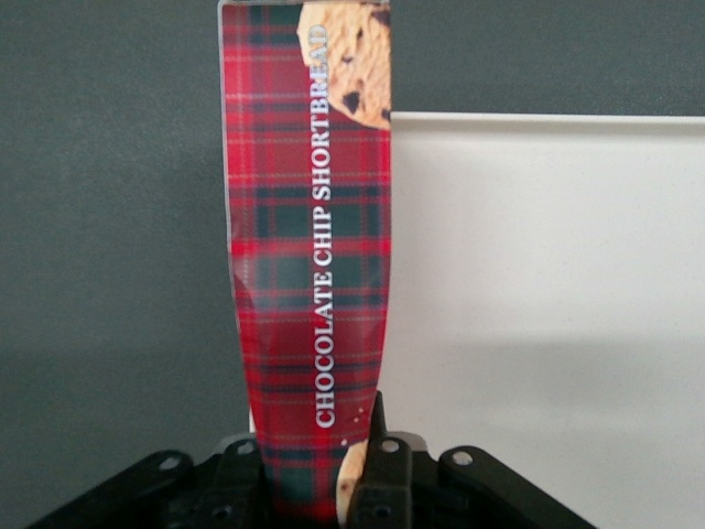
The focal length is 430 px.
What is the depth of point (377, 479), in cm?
9.8
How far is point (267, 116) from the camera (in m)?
0.08
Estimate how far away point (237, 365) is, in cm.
20.9
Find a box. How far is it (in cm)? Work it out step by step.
Position in the image: (307, 277)
Opposite edges: (229, 263), (390, 263)
Apparent span = 390 - 229 = 161 px
Actual span ~ 3.4 cm
Distance = focal length * actual span / apparent span = 430 * 3.4 / 161 = 9.1 cm
